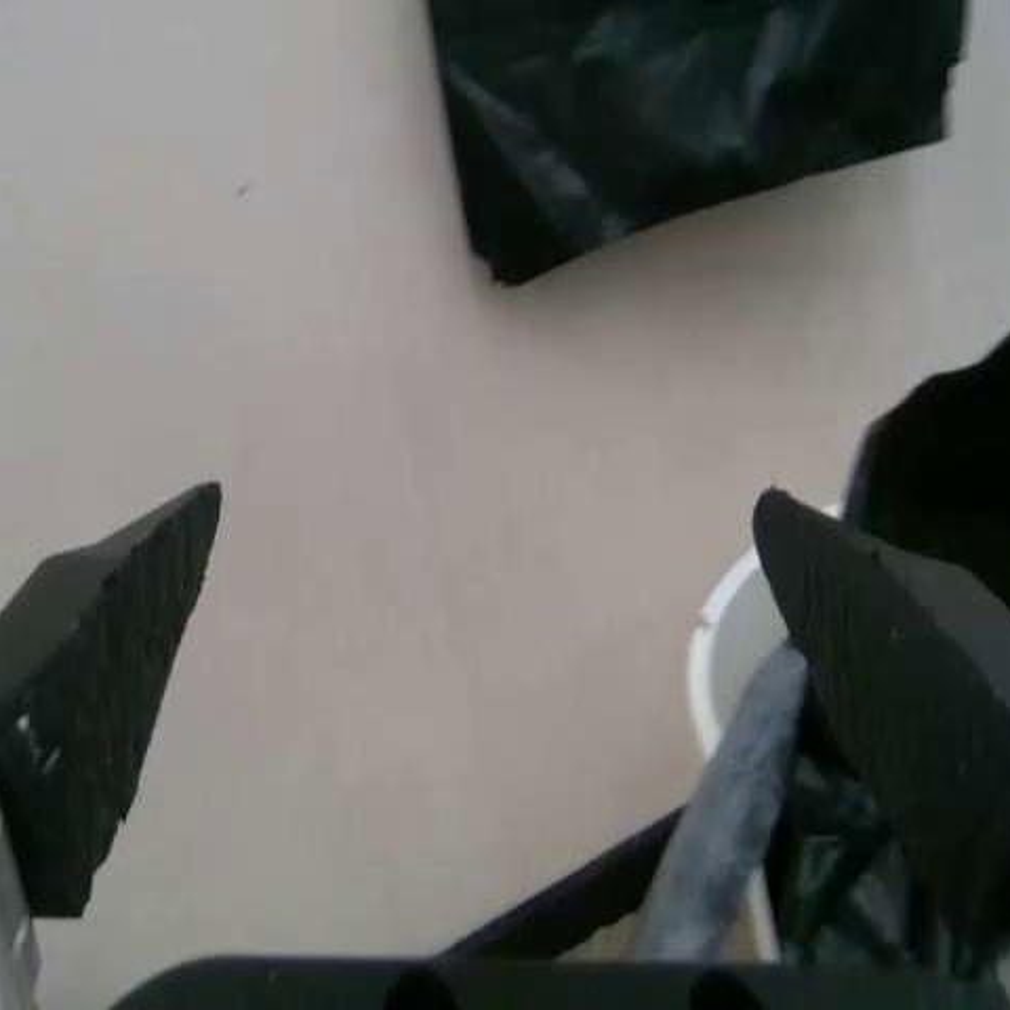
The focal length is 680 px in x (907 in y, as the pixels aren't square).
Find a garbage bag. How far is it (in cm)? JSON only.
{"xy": [604, 116], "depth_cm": 39.9}
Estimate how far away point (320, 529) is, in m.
0.443
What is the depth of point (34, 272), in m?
0.372
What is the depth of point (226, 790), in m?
0.468
